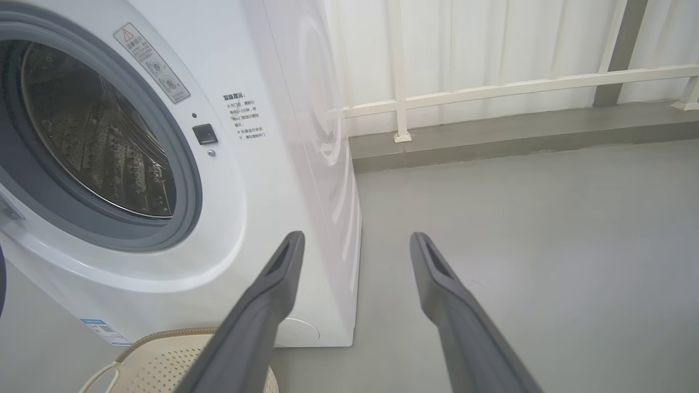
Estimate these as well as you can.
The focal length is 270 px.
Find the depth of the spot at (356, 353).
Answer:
The camera's distance to the spot at (356, 353) comes out to 55.2 cm.
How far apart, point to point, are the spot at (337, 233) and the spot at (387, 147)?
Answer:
The straight-line distance between the spot at (337, 233) and the spot at (387, 147) is 80.8 cm.
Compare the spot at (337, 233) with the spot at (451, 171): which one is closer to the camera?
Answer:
Of the spot at (451, 171) and the spot at (337, 233), the one nearer the lens is the spot at (337, 233).
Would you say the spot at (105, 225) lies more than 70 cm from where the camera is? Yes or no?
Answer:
No.
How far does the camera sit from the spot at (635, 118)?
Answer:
The camera is separated from the spot at (635, 118) by 104.5 cm.
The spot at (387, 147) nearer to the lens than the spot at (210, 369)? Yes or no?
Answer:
No.
